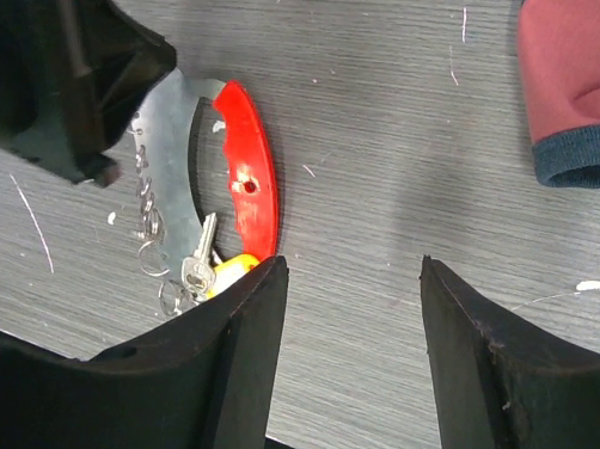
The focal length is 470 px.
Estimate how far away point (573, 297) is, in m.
0.24
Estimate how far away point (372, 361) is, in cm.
27.3
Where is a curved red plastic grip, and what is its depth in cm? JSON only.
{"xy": [252, 188], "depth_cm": 27.0}
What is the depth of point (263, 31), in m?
0.27
